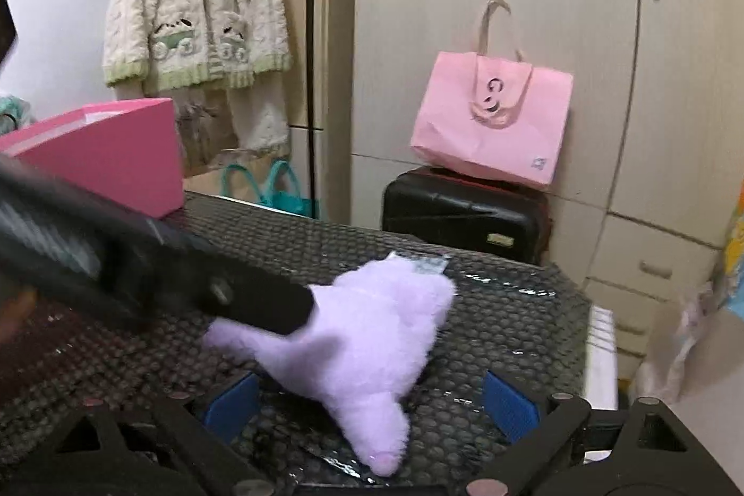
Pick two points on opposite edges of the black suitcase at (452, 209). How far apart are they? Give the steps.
Real span ≈ 36.1 cm
Endpoints: (383, 194), (550, 231)
Span in the image = √((550 - 383)² + (231 - 194)²) = 171 px
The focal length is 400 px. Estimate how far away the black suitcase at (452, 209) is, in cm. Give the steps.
Depth = focal length × real span / span in the image = 400 × 36.1 / 171 = 84.4 cm
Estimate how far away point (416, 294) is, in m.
0.185
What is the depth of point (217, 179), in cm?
108.4
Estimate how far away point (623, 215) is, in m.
0.796
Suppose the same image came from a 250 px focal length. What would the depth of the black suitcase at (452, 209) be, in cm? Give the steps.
Depth = focal length × real span / span in the image = 250 × 36.1 / 171 = 52.8 cm
